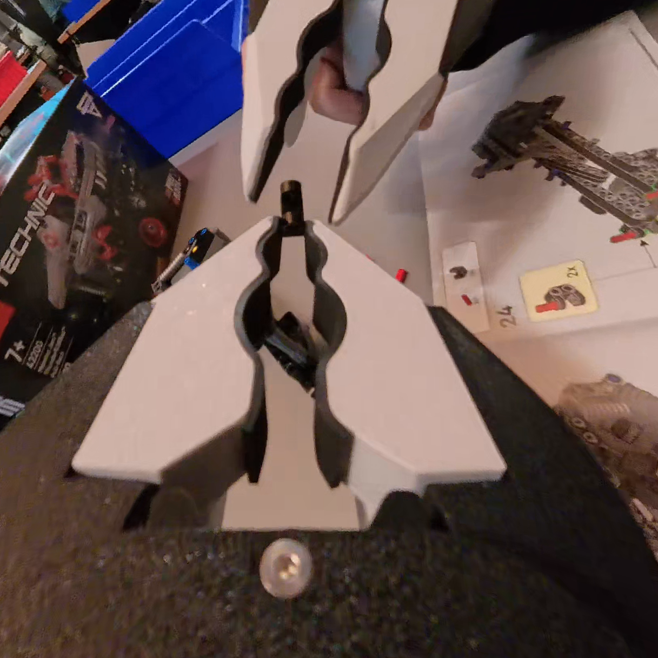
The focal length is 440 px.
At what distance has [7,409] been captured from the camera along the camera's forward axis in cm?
25.2

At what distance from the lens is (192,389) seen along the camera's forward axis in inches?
3.03

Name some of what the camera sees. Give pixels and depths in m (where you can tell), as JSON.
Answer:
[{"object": "open instruction booklet", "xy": [613, 199], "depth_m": 0.202}, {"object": "small red pin", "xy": [401, 274]}, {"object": "Lego box", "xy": [41, 284], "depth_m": 0.266}]

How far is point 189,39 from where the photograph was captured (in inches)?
15.00

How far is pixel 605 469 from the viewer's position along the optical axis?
15.1 cm

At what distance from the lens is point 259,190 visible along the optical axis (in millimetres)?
151

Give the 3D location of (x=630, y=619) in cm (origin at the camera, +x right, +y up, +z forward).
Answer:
(3.3, -3.2, 5.8)

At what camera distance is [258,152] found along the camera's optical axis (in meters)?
0.145

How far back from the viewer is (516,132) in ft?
0.811

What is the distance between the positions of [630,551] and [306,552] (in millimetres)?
41

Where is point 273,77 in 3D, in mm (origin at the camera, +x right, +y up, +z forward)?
(-21, 93, 146)

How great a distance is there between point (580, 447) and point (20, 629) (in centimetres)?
7.7

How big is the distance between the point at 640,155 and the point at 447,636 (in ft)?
0.758

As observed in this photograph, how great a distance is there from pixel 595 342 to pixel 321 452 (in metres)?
0.144

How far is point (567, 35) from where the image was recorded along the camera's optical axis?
26.0cm
